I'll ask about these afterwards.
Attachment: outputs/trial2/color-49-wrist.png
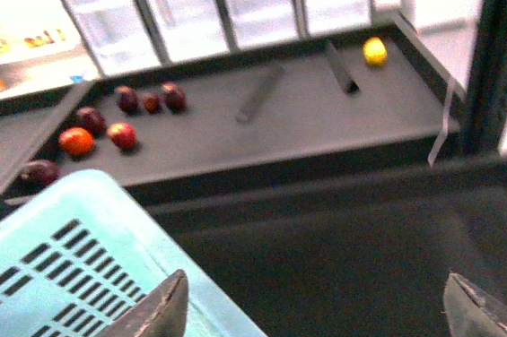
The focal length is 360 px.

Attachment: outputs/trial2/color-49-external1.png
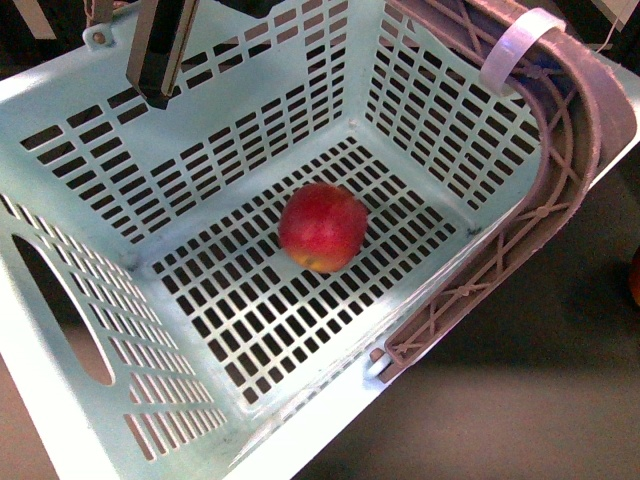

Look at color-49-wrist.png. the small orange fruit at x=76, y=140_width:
0.095 m
